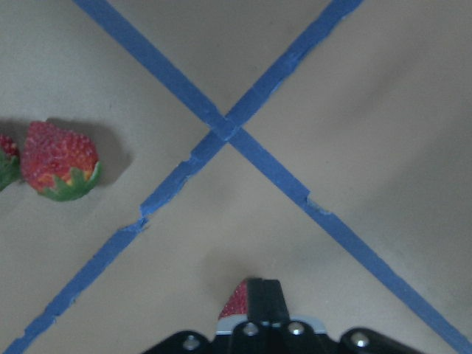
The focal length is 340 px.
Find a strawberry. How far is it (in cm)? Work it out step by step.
Location: (61, 166)
Edges: (47, 196), (71, 131)
Apparent size = √((71 − 47)² + (196 − 131)²) = 69 px
True size ≈ 3.0 cm
Distance = focal length × true size ÷ apparent size = 340 × 3.0 ÷ 69 = 14.8 cm
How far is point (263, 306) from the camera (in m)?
0.13
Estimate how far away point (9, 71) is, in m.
0.15
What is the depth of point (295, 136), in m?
0.17
